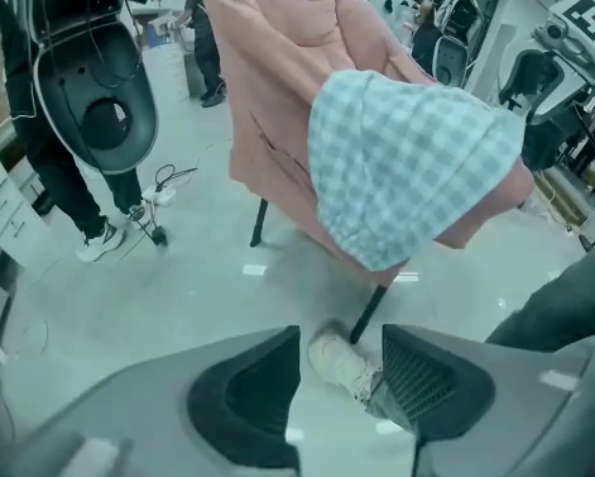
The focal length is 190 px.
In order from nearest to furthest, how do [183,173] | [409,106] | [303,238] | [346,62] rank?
[409,106]
[346,62]
[303,238]
[183,173]

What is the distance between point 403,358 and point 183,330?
2.284 feet

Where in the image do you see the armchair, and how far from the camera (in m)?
(279, 67), 0.179 m

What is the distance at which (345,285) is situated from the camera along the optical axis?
0.664 metres

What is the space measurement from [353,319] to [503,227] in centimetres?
126.5

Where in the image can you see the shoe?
(336, 362)

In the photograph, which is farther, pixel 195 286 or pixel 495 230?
pixel 495 230

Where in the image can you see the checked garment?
(404,162)

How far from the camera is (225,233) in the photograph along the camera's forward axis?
0.804 m

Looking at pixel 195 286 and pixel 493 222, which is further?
pixel 493 222

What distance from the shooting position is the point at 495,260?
68.6cm

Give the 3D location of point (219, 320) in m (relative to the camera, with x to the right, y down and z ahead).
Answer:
(-0.261, 0.264, 0.598)

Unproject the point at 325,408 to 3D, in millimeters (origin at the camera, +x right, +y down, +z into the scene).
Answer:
(55, 492, 449)

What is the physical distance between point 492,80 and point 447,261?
319.6 cm

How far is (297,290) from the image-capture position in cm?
65.7

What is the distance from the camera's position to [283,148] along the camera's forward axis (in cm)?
29.7

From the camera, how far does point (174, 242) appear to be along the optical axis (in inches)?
30.59

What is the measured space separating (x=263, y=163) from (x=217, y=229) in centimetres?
50.2

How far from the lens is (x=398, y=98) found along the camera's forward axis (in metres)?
0.131

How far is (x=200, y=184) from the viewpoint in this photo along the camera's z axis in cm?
100.0
